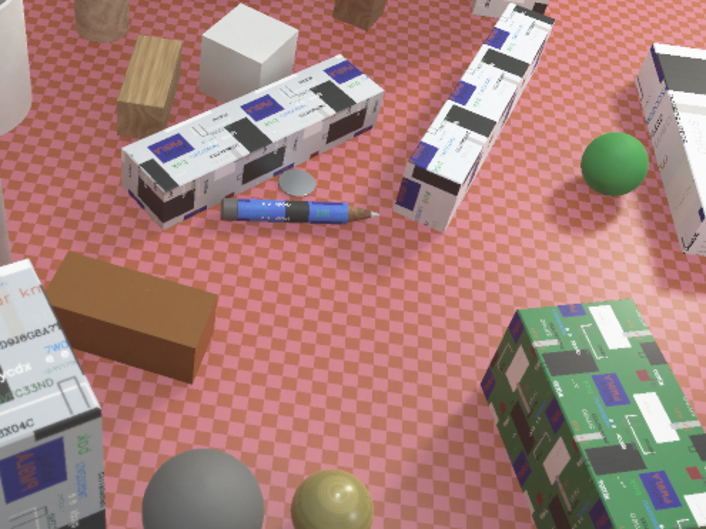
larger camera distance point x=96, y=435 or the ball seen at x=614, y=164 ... The ball seen at x=614, y=164
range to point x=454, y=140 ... 62.3cm
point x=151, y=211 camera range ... 59.2cm
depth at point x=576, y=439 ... 46.1cm
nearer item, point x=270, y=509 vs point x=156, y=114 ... Point x=270, y=509
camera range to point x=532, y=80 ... 75.4cm
